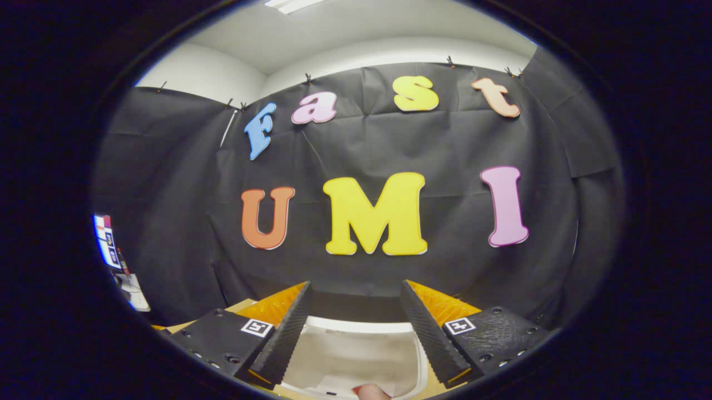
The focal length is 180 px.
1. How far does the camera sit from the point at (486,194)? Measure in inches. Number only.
18.4
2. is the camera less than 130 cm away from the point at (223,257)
yes
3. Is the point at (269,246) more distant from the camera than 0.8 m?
no
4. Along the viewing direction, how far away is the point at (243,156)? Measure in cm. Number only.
78.4
